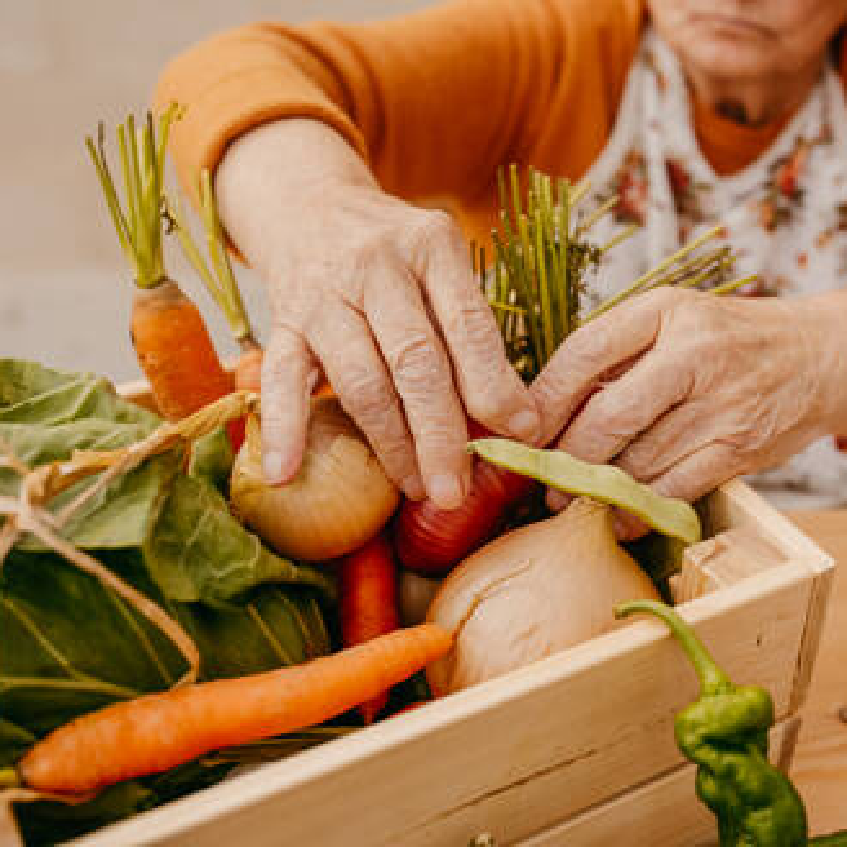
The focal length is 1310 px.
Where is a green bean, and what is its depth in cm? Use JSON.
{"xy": [595, 484], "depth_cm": 49.4}
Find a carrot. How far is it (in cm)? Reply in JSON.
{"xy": [220, 711], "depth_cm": 44.7}
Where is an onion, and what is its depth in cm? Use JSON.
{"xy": [533, 595], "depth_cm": 49.2}
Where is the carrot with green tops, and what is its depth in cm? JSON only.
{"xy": [156, 293], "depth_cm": 54.6}
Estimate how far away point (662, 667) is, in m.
0.475
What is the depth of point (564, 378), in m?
0.541
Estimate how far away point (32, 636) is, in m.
0.432
